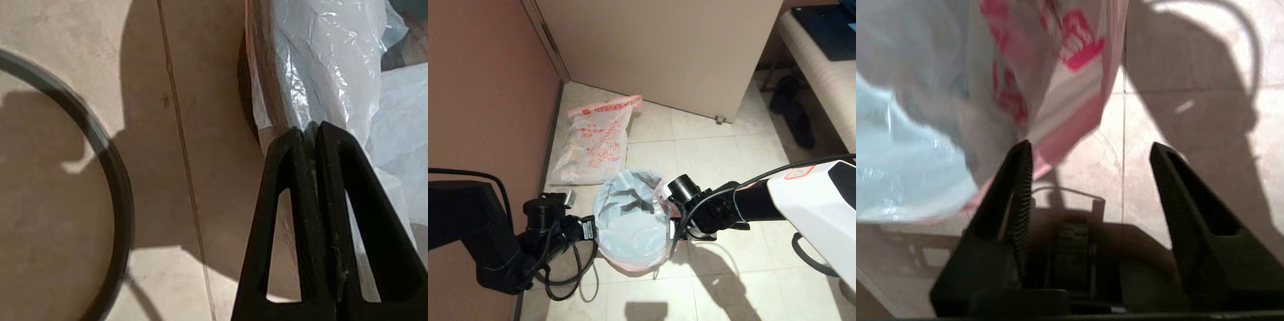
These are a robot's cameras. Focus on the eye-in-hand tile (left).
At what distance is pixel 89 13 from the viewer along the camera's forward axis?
1.246 ft

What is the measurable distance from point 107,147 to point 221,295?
0.145 metres

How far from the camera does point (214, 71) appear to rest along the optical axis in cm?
39.7

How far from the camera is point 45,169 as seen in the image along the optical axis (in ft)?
1.262

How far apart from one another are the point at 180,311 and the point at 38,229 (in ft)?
0.403

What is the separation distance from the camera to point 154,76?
1.278 ft

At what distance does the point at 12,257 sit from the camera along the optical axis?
387 mm

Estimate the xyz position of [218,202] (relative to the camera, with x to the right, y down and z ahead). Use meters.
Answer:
(0.004, 0.032, 0.403)

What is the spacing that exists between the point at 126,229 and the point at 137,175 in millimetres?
40

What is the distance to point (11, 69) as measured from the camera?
1.231ft

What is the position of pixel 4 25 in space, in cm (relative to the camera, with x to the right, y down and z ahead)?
(-14.5, -9.3, 37.4)

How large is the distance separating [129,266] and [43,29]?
183 mm

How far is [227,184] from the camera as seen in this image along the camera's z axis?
0.402m

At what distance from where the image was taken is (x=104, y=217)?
0.393 m

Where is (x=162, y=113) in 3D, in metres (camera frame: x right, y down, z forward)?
(-0.038, -0.036, 0.392)

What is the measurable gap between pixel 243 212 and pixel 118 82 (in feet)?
0.447

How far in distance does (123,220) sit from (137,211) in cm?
1.2

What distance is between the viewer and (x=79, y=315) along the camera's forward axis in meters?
0.397
